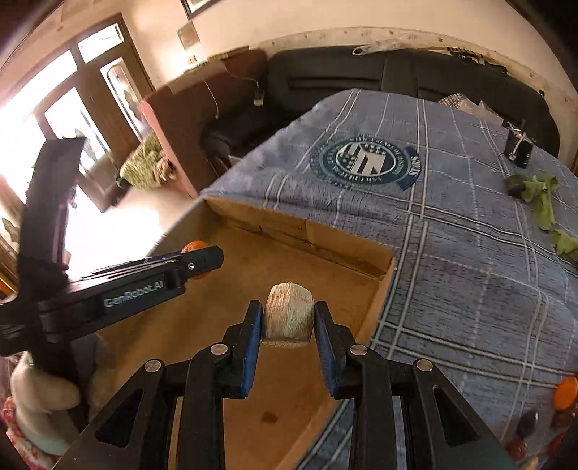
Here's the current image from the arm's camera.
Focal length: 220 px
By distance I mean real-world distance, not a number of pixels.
d(point (394, 350), point (227, 119)) - 56.0 inches
farther from camera (point (227, 119) vs point (314, 276)) - Point (227, 119)
point (285, 124) z-depth - 47.1 inches
point (360, 301) range from camera - 6.3 inches
camera range to point (237, 137) - 44.5 inches
point (394, 350) camera range - 5.3 inches
camera depth of point (377, 310) - 4.9 inches
